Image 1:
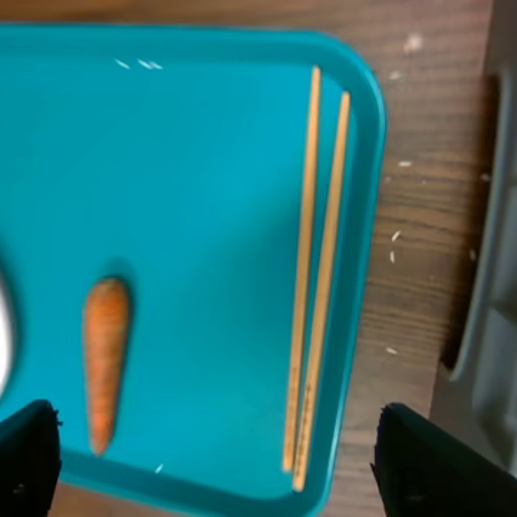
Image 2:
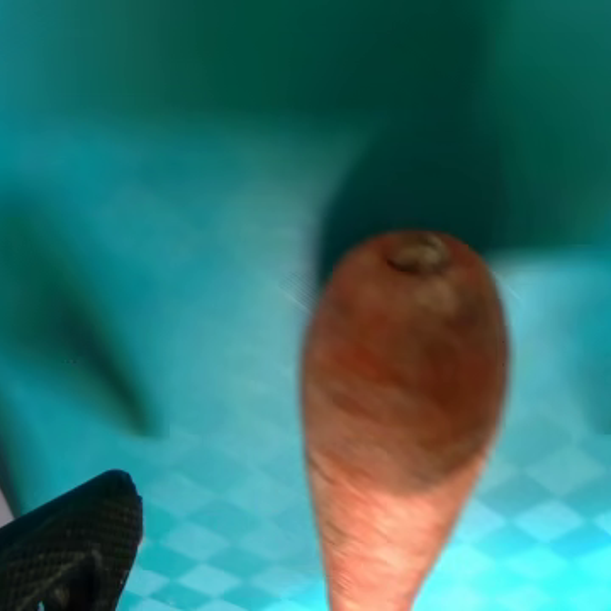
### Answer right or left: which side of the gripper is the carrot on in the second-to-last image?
left

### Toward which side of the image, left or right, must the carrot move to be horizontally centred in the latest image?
left

